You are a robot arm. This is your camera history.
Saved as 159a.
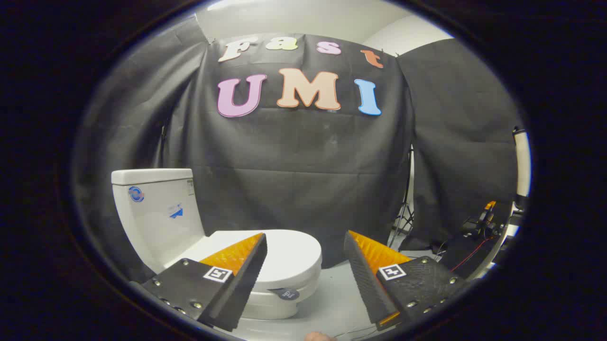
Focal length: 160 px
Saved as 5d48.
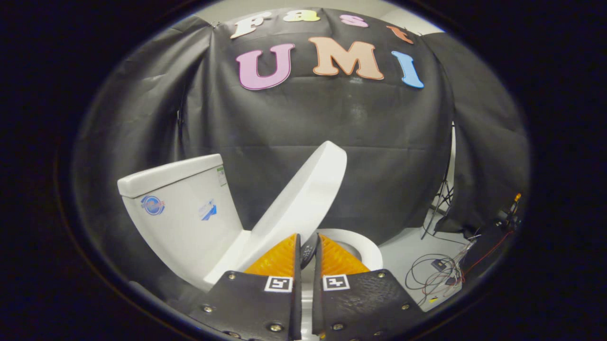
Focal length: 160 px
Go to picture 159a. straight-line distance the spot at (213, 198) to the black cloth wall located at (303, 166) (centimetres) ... 58.7
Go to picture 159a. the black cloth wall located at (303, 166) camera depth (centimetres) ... 84.1
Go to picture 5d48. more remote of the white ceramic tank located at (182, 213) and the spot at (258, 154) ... spot at (258, 154)
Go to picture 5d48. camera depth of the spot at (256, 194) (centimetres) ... 82.6
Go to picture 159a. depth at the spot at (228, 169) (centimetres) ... 81.0
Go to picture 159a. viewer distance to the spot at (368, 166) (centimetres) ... 84.2
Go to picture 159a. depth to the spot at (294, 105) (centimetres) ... 80.8
